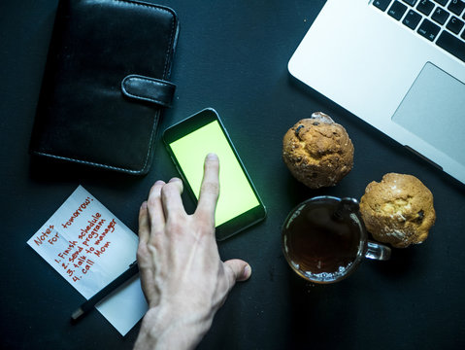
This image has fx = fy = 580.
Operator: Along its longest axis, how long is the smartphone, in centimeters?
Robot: 13.4
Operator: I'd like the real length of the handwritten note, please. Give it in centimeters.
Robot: 15.0
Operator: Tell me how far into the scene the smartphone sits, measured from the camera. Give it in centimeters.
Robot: 62.5
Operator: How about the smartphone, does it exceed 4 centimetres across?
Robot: Yes.
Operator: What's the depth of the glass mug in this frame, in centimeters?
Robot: 57.4
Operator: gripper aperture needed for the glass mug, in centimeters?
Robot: 8.6
